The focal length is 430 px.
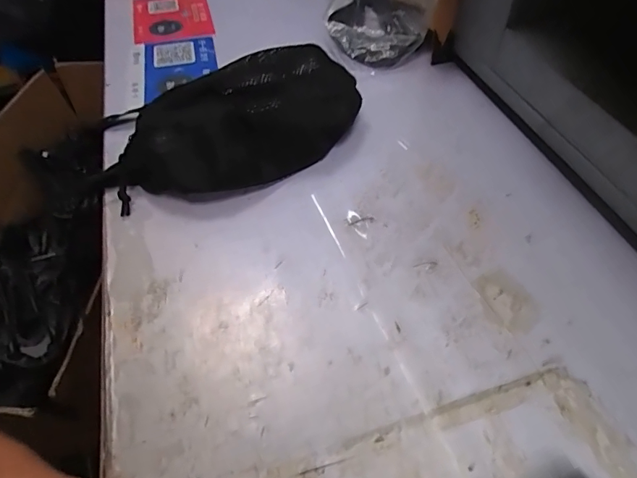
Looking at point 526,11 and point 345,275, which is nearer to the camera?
point 345,275

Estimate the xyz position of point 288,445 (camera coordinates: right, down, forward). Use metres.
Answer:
(-0.021, 0.143, 0.301)

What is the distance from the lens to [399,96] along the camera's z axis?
1.814 feet

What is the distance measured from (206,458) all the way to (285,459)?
0.05 metres

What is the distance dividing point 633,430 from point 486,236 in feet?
0.60

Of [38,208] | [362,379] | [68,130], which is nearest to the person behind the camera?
[362,379]

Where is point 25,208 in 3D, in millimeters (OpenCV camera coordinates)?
(-665, -69, 993)

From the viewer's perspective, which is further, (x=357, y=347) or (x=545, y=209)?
(x=545, y=209)

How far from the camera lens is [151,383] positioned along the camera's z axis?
325 mm

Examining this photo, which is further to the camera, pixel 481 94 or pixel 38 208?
pixel 38 208

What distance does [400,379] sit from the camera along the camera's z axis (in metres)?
0.33

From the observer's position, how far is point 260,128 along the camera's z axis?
1.438ft

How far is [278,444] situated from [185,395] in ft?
0.25

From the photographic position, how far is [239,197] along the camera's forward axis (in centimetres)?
44.3

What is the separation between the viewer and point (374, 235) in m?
0.41

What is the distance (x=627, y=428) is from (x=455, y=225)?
203mm

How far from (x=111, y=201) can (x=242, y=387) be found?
248mm

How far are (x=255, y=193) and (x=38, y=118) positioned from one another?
3.195ft

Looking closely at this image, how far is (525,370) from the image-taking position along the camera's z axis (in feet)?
1.07

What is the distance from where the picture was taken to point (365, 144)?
1.593 feet

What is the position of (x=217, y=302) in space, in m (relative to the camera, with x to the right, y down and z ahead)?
(-0.085, 0.053, 0.365)

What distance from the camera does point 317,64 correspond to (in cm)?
49.5

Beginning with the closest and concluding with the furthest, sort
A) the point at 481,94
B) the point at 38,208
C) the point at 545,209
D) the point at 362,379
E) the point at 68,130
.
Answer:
the point at 362,379 < the point at 545,209 < the point at 481,94 < the point at 38,208 < the point at 68,130
